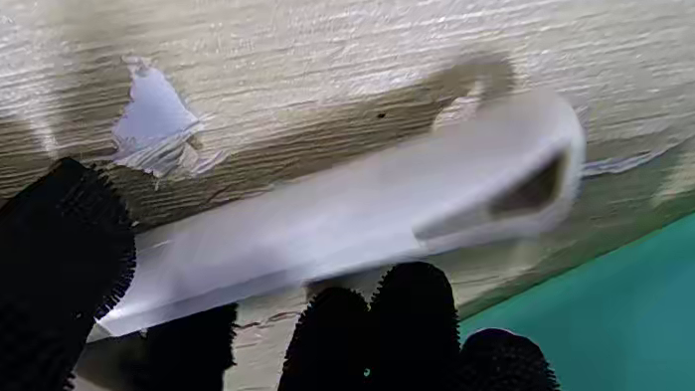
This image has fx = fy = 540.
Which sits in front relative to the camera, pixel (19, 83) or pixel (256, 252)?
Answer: pixel (19, 83)
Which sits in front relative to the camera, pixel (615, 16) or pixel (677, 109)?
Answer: pixel (615, 16)
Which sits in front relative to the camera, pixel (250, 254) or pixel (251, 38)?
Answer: pixel (251, 38)
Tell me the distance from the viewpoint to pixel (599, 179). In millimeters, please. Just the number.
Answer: 129
